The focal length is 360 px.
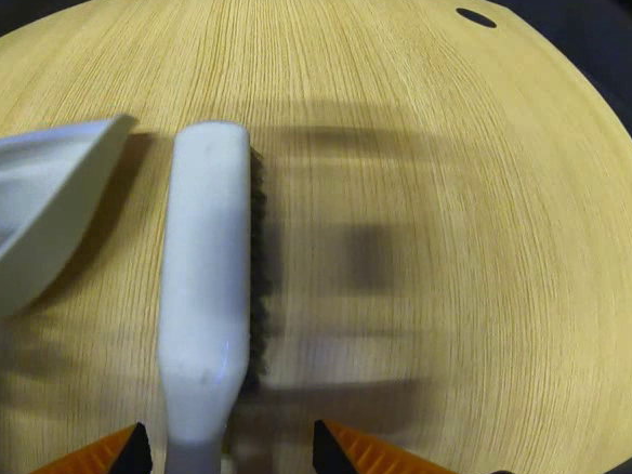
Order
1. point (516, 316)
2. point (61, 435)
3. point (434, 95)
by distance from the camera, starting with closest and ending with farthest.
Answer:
point (61, 435) < point (516, 316) < point (434, 95)

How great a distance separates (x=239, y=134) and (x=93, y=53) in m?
0.230

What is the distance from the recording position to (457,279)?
17.1cm

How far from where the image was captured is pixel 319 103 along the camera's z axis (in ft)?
0.707

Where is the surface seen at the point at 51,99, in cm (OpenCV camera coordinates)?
(-19.9, -14.6, 21.6)

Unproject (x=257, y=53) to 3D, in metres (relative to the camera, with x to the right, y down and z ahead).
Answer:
(-0.031, -0.161, 0.239)

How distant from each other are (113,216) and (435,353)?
184 millimetres

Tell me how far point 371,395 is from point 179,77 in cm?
25.5

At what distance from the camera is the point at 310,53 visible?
0.243m

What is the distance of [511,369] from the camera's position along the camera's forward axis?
155 millimetres

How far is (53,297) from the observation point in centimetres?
15.0

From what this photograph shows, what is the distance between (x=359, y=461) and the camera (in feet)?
0.304

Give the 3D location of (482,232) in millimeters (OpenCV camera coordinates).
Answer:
(93, -8, 184)

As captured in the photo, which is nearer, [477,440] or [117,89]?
[477,440]

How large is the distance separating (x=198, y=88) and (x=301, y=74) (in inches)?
2.77

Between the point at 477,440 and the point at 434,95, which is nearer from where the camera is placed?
the point at 477,440

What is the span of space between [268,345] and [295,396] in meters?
0.029

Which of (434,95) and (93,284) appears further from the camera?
(434,95)

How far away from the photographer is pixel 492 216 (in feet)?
0.622

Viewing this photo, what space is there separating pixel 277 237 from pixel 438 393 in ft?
0.377

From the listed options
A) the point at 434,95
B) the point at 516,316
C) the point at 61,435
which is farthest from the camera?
the point at 434,95

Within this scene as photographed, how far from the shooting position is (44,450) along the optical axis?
4.42 inches

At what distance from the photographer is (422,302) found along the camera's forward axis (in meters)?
0.165
